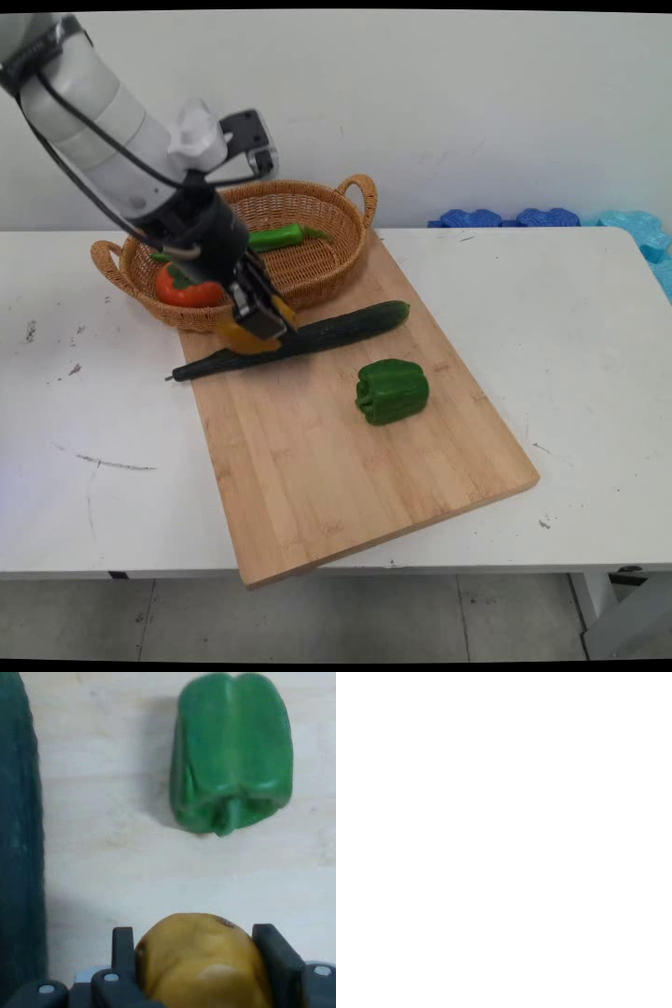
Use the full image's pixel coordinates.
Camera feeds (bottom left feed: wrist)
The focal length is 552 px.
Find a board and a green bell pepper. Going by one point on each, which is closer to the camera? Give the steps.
Board: at (115, 855), depth ≈ 33.6 cm
Green bell pepper: at (232, 752), depth ≈ 28.7 cm
Compare the depths: 28.7 < 33.6
Closer to the camera: green bell pepper
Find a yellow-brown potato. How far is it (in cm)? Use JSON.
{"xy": [201, 975], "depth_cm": 16.0}
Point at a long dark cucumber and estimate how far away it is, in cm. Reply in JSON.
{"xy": [6, 855], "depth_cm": 29.6}
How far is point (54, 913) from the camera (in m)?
0.328
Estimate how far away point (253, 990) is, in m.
0.163
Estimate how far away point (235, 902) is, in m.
0.337
